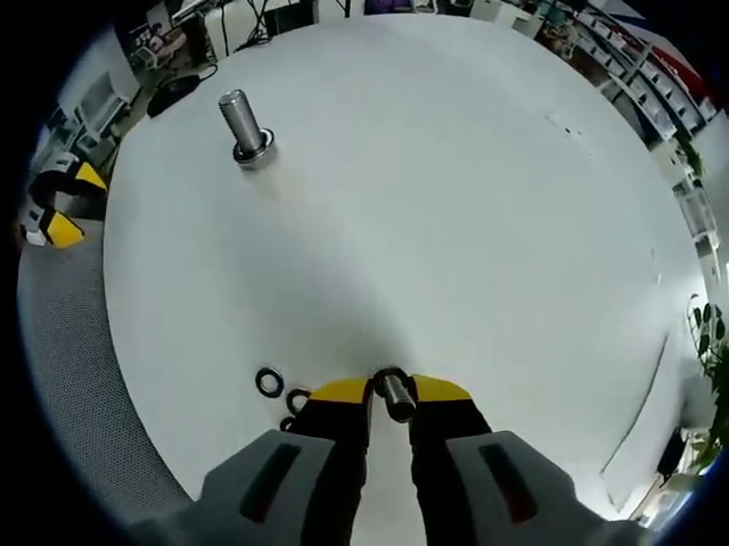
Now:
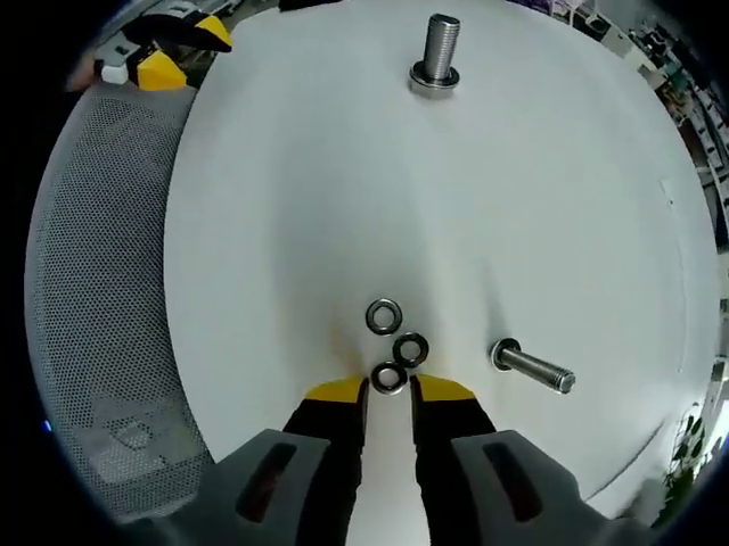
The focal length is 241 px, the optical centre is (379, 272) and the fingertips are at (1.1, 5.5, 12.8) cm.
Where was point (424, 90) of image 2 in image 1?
[250, 165]
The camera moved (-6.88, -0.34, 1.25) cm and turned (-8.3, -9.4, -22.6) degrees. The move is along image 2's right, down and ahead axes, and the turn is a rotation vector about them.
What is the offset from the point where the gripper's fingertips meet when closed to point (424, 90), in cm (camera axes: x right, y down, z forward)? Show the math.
Same point in image 1: (250, 165)
Lens distortion: too large to triangulate
Depth by eye ≈ 13.5 cm
Right of the camera ≈ 3.2 cm
Down from the camera ≈ -13.2 cm
Offset = (right, down, depth) − fingertips = (3.2, -13.2, 13.5) − (1.1, 5.5, 12.8) = (2.1, -18.7, 0.7) cm
Would closing now pinch that exact spot? no
